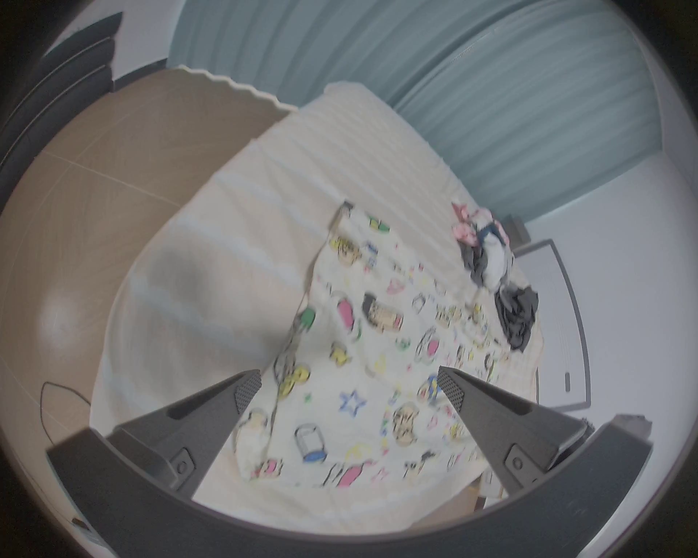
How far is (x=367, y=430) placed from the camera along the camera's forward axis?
0.162 metres

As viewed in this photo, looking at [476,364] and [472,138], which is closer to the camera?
[476,364]

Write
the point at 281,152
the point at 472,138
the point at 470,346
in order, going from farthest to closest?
the point at 472,138, the point at 470,346, the point at 281,152

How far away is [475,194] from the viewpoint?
4.571 ft

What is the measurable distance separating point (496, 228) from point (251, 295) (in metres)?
0.749

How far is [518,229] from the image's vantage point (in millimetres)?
1461

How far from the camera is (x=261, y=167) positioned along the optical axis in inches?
8.34

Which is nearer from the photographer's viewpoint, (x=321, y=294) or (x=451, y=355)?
(x=321, y=294)

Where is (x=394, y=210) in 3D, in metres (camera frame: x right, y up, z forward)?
(0.091, 0.134, 0.355)

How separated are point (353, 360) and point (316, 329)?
0.049m

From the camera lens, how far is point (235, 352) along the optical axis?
0.132 m

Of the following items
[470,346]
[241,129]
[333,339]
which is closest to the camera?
[333,339]

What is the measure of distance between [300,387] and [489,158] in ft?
5.731

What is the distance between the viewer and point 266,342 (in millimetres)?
149

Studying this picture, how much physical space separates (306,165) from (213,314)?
24.1 centimetres

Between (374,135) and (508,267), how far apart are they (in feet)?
2.052

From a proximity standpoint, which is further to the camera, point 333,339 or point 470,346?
point 470,346

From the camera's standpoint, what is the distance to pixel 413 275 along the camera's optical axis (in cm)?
28.8

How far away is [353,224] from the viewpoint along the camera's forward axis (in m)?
0.231

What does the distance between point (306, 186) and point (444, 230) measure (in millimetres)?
402

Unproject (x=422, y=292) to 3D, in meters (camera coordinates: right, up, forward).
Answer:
(0.116, -0.023, 0.285)

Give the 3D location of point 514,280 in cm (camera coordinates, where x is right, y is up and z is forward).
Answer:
(109.6, -1.4, 99.5)

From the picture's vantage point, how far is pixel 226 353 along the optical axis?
0.127 metres
